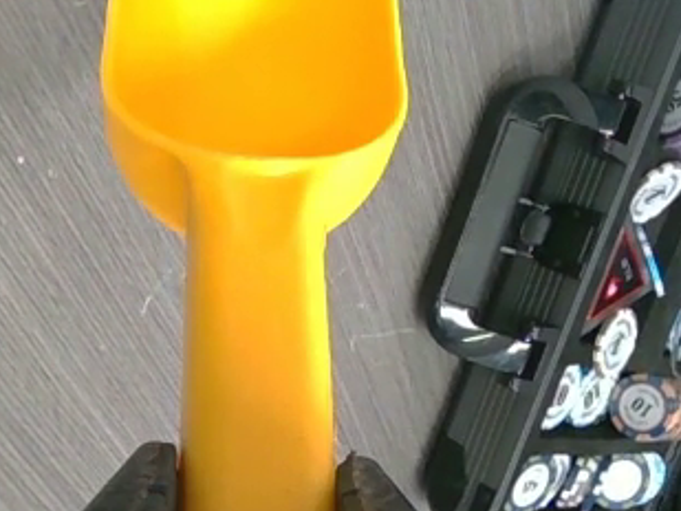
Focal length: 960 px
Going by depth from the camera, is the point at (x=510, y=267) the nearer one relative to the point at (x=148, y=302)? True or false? false
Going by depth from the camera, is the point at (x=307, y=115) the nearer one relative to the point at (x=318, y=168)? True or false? false
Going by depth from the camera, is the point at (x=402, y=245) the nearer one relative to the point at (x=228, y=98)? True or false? false
